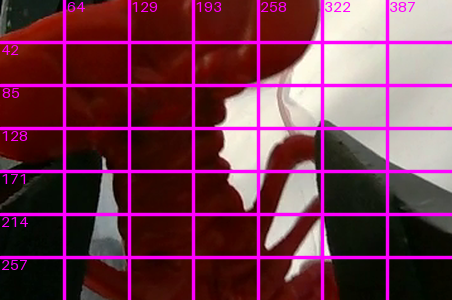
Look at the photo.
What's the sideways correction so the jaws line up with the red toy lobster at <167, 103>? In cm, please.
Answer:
Left 0.8 centimetres.
